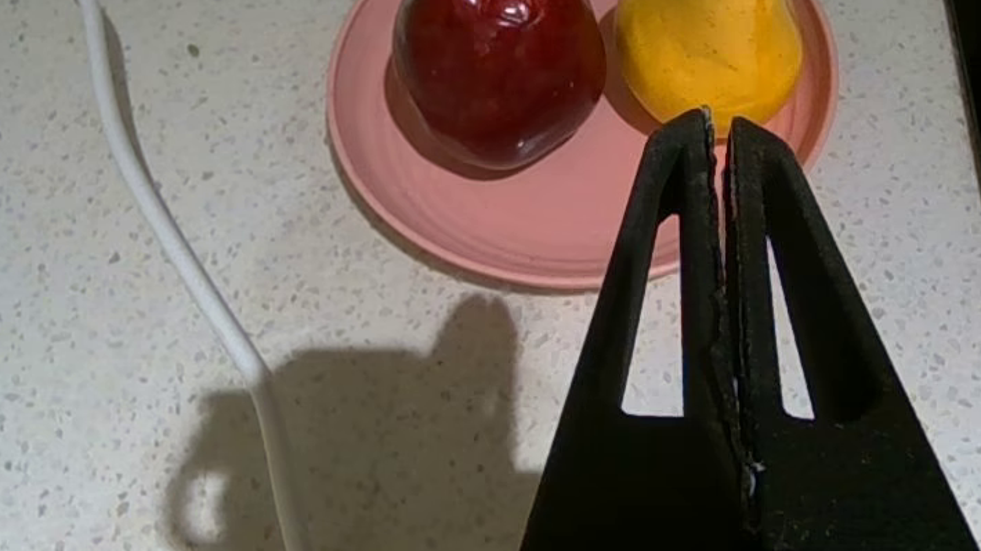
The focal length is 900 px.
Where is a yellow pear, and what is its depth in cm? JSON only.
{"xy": [701, 21], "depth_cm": 27.8}
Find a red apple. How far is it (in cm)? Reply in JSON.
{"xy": [498, 53], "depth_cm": 26.2}
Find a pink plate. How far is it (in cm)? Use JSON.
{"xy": [522, 228], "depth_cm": 30.0}
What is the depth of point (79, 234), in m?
0.301
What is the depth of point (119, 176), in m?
0.314
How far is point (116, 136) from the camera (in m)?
0.316
